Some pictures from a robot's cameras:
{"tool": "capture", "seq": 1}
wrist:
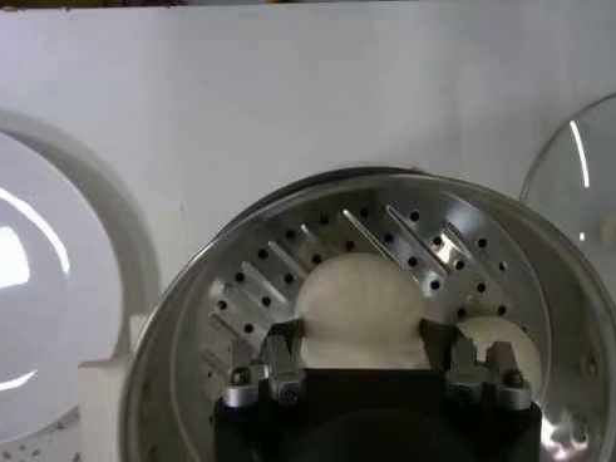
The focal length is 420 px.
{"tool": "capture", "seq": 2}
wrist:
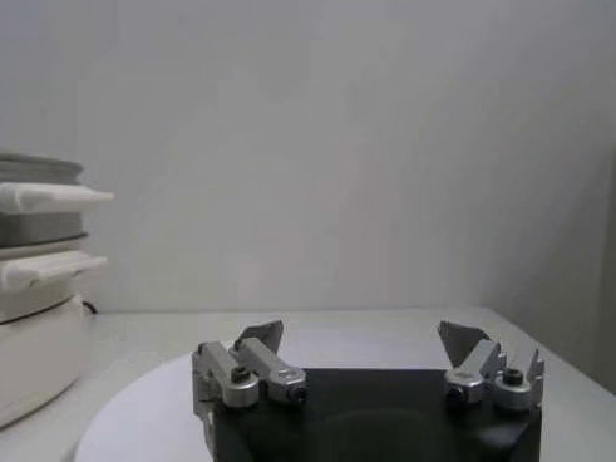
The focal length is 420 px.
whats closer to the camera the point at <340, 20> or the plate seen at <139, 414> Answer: the plate seen at <139, 414>
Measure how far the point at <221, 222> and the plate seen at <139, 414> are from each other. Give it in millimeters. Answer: 398 millimeters
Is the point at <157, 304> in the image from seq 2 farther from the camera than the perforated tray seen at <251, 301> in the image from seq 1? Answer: yes
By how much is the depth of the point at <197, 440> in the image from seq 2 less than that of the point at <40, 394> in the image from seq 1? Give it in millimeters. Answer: 130 millimeters
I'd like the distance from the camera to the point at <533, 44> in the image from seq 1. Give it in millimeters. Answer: 410 millimeters
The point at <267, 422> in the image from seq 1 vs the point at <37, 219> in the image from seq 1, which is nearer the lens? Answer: the point at <267, 422> in the image from seq 1
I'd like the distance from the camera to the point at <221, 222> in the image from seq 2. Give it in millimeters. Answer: 686 millimeters
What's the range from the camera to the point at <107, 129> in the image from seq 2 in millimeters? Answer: 686 millimeters
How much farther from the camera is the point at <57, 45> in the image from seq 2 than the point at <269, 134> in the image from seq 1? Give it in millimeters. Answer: 273 millimeters
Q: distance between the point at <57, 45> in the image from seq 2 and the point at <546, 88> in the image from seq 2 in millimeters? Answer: 775 millimeters
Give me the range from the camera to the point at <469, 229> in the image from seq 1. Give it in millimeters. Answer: 282 millimeters
